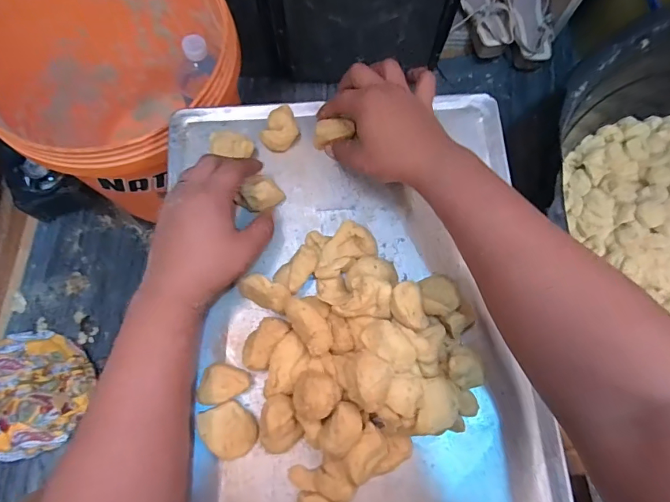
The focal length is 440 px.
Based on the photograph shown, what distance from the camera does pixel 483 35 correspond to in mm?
806

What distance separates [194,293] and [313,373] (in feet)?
0.368

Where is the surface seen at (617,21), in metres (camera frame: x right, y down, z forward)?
(0.480, -0.390, 0.742)

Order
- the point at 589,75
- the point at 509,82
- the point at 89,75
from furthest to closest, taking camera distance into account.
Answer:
the point at 509,82 > the point at 89,75 > the point at 589,75

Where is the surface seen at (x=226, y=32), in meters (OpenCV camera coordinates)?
(-0.125, -0.252, 0.502)

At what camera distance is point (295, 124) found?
42.6cm

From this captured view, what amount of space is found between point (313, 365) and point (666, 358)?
0.770 feet

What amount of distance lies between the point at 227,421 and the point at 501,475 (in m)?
0.232

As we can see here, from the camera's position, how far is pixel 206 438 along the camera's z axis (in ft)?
1.166

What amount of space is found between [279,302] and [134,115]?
61.5 centimetres

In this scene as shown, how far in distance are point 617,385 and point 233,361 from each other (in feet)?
0.935

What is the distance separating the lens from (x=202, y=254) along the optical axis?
0.332 meters

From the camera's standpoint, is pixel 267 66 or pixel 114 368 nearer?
pixel 114 368

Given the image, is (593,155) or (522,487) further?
(593,155)

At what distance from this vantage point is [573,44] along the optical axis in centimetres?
84.5

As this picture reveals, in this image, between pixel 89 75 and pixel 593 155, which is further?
pixel 593 155

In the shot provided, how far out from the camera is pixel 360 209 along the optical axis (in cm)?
42.0

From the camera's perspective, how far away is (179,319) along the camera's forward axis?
32.0 centimetres

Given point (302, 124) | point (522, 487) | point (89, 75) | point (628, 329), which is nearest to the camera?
point (628, 329)

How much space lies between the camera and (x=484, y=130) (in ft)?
1.447

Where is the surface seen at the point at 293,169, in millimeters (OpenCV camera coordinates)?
(-41, -80, 430)

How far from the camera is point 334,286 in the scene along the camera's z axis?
15.22 inches

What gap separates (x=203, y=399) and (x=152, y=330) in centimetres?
8.4
